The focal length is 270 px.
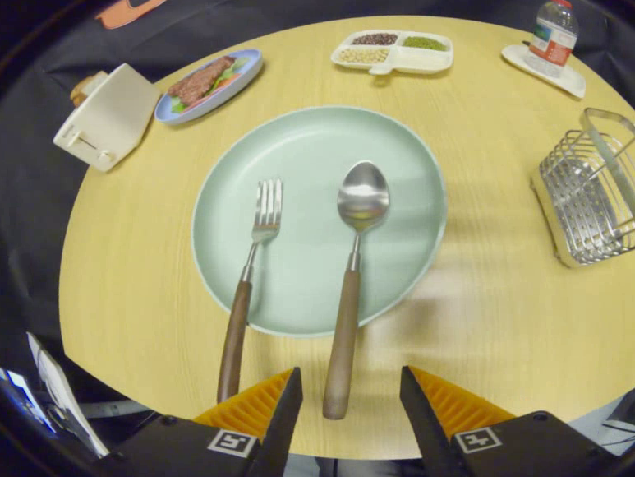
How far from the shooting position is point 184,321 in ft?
0.694

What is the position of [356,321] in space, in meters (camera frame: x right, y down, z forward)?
(0.021, 0.053, 0.140)

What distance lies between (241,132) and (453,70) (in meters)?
0.275

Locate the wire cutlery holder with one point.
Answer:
(604,192)

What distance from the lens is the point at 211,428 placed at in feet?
0.219

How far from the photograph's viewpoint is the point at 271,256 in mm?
200

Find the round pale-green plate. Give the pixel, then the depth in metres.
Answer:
(398, 142), 0.190 metres

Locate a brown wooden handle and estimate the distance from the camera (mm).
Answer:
(349,282), 157 mm

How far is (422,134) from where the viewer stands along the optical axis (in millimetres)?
209

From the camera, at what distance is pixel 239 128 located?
0.278m

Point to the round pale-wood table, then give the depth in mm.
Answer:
[497,315], 144 mm

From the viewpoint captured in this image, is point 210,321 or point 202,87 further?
point 202,87

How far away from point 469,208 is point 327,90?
0.224 metres

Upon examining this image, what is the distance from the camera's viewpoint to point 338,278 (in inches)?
7.06

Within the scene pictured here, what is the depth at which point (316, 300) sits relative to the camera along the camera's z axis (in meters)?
0.177

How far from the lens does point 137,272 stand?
0.823ft

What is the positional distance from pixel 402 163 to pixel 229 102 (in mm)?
278

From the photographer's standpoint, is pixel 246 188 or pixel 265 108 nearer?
pixel 246 188

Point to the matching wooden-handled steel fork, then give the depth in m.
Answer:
(248, 282), 0.171 m

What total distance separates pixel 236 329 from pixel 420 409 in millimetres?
114

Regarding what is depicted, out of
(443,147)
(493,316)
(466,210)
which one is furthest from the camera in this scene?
(443,147)

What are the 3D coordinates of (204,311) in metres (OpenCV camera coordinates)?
(-0.101, 0.070, 0.209)
